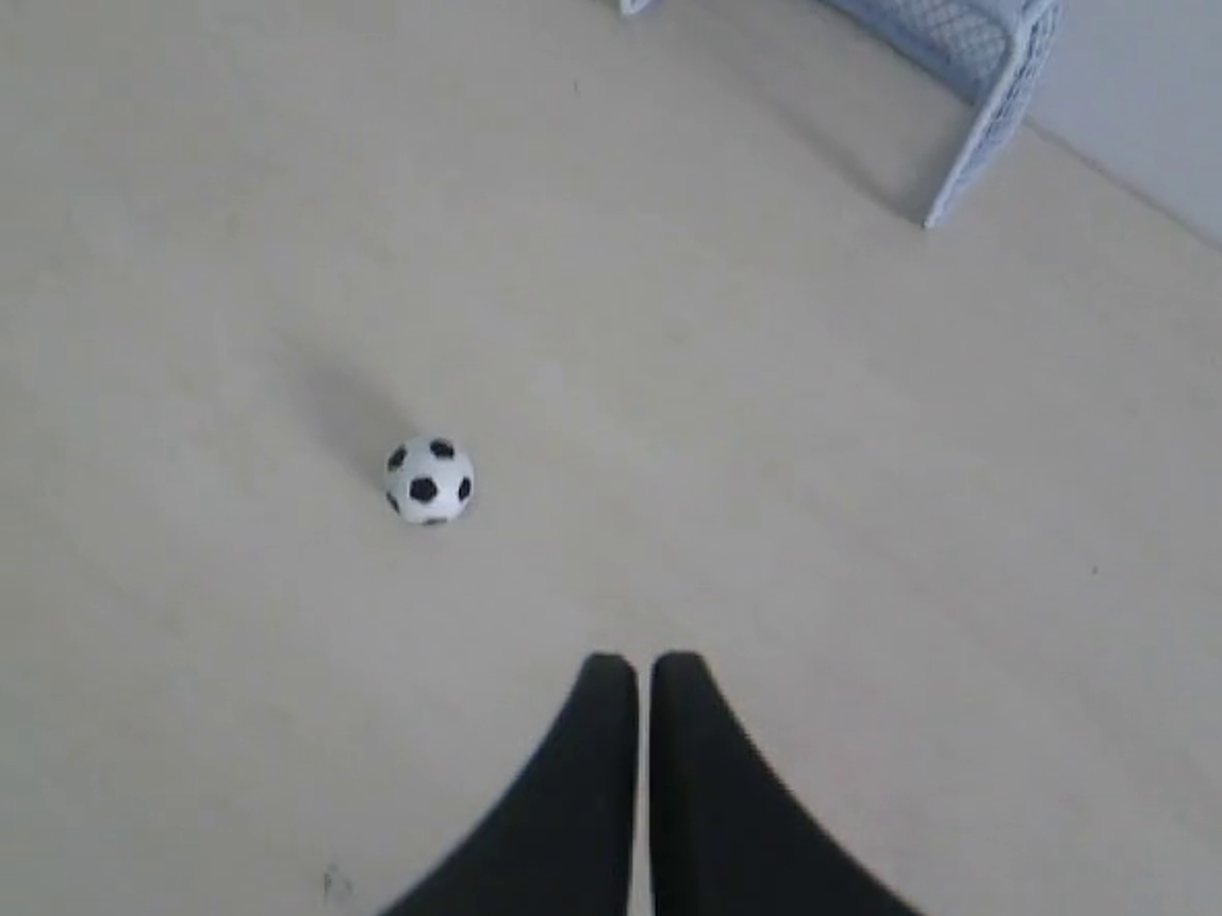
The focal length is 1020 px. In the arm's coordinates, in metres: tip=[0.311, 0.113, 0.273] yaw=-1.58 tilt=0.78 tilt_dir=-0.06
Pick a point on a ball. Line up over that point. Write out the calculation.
Ball: pixel (429, 474)
Going straight down, the gripper lands at: (593, 853)
Offset right in the image: about -0.071 m
Offset up in the image: about 0.135 m
Image right, in the arm's axes = (cos(yaw), sin(yaw)) = (cos(-1.58), sin(-1.58)) = (-0.009, -1.000)
Image up, in the arm's axes = (-sin(yaw), cos(yaw)) = (1.000, -0.009)
Move = offset right * image right + offset up * image up = -0.071 * (-0.009, -1.000) + 0.135 * (1.000, -0.009) = (0.136, 0.070) m
Target = tip + move = (0.311, 0.113) + (0.136, 0.070) = (0.447, 0.183) m
Length of the move = sqrt(0.136^2 + 0.070^2) = 0.153 m
Lined up before moving (within 0.02 m)? 0.153 >= 0.02, so no
